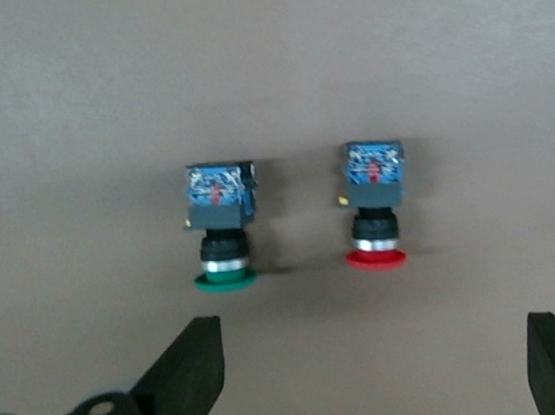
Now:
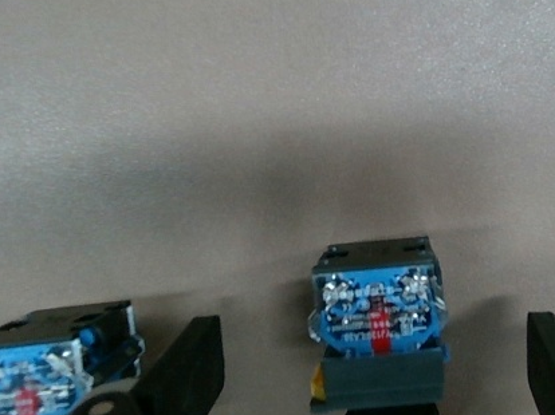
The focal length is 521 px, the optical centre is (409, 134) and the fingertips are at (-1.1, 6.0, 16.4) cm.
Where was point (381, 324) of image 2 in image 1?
[374, 169]
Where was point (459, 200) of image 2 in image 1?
[416, 122]
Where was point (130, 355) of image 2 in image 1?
[254, 184]
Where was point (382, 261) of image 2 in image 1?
[377, 143]
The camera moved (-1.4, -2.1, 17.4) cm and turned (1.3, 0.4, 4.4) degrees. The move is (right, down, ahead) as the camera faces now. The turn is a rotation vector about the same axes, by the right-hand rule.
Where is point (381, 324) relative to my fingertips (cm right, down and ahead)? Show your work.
In image 1: (374, 169)
Lens distortion: small
Without the rotation = (374, 169) rotated by (-1.3, -0.4, -4.4) degrees = (374, 184)
Disparity in y = 184 - 324 = -140 px
Pixels from centre = 184 - 134 = 50 px
Depth = (focal length · move down - pixels from centre · move ahead) / disparity = (521 · (-2.1) - 50 · 17.4) / (-140) = (-1094.1 - 870) / (-140) = -1964.1 / (-140) = 14.0 cm
Right of the camera = (x - centre x) · depth / focal length = (381 - 409) · 14.0 / 521 = -0.8 cm
Down from the camera = (y - centre y) · depth / focal length = (324 - 134) · 14.0 / 521 = 5.1 cm
From the fingertips = (right, down, depth) - fingertips = (-0.8, 5.1, 14.0) - (-1.1, 6.0, 16.4) = (0.3, -0.9, -2.4) cm
Would closing now pinch that exact spot? maybe
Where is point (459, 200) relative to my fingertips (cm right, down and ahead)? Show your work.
In image 1: (416, 122)
Lens distortion: small
Without the rotation = (416, 122) rotated by (-1.3, -0.4, -4.4) degrees = (412, 133)
Disparity in y = 133 - 200 = -67 px
Pixels from centre = 133 - 134 = -1 px
Depth = (focal length · move down - pixels from centre · move ahead) / disparity = (521 · (-2.1) - (-1) · 17.4) / (-67) = (-1094.1 - (-17.4)) / (-67) = -1076.7 / (-67) = 16.1 cm
Right of the camera = (x - centre x) · depth / focal length = (459 - 409) · 16.1 / 521 = 1.5 cm
Down from the camera = (y - centre y) · depth / focal length = (200 - 134) · 16.1 / 521 = 2.0 cm
From the fingertips = (right, down, depth) - fingertips = (1.5, 2.0, 16.1) - (-1.1, 6.0, 16.4) = (2.6, -4.0, -0.3) cm
Would closing now pinch that exact spot? no
